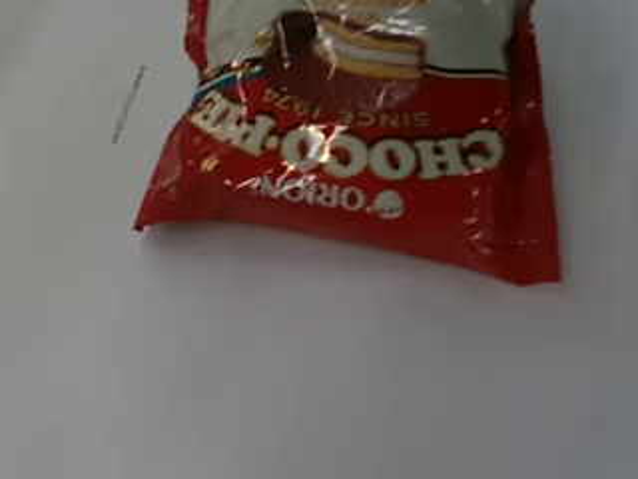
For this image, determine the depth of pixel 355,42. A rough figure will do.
7 inches or so.
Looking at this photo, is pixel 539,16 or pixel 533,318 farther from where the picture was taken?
That would be pixel 539,16.
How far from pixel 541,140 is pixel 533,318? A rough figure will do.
Roughly 2 inches.
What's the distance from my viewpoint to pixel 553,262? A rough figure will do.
It's about 6 inches away.
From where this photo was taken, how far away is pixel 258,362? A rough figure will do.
It's roughly 6 inches from the lens.
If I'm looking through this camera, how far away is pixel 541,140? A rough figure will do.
The depth is 7 inches.
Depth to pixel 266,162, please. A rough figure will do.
It's about 7 inches away.
